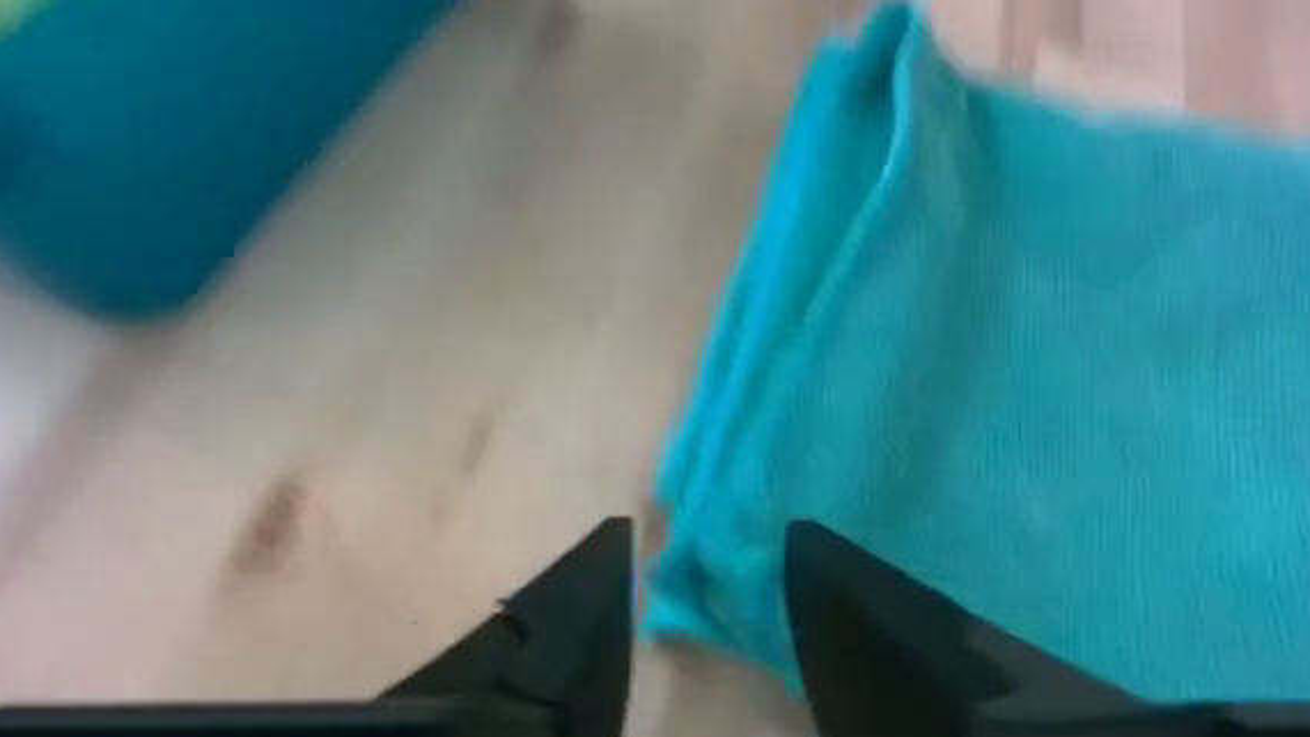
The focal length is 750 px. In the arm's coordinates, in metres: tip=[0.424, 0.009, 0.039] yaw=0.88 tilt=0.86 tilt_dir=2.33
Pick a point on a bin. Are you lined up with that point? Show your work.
Bin: pixel (134, 138)
Going straight down, the gripper lands at: (692, 582)
Offset right in the image ≈ -0.092 m
Offset up in the image ≈ 0.058 m
Image right, in the arm's axes = (cos(yaw), sin(yaw)) = (cos(0.88), sin(0.88)) = (0.637, 0.771)
Image up, in the arm's axes = (-sin(yaw), cos(yaw)) = (-0.771, 0.637)
Move = offset right × image right + offset up × image up = -0.092 × (0.637, 0.771) + 0.058 × (-0.771, 0.637) = (-0.103, -0.034) m
New position = tip + move = (0.424, 0.009) + (-0.103, -0.034) = (0.321, -0.025) m
Length of the move = √((-0.103)² + (-0.034)²) = 0.108 m
Lined up (within 0.02 m)? 0.108 ≥ 0.02, so no
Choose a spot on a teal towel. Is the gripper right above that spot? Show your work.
Teal towel: pixel (1054, 393)
Going straight down, the gripper lands at: (692, 582)
Offset right in the image ≈ 0.072 m
Offset up in the image ≈ 0.039 m
Image right, in the arm's axes = (cos(yaw), sin(yaw)) = (cos(0.88), sin(0.88)) = (0.637, 0.771)
Image up, in the arm's axes = (-sin(yaw), cos(yaw)) = (-0.771, 0.637)
Move = offset right × image right + offset up × image up = 0.072 × (0.637, 0.771) + 0.039 × (-0.771, 0.637) = (0.016, 0.080) m
New position = tip + move = (0.424, 0.009) + (0.016, 0.080) = (0.440, 0.089) m
Length of the move = √(0.016² + 0.080²) = 0.082 m
Lined up (within 0.02 m)? 0.082 ≥ 0.02, so no
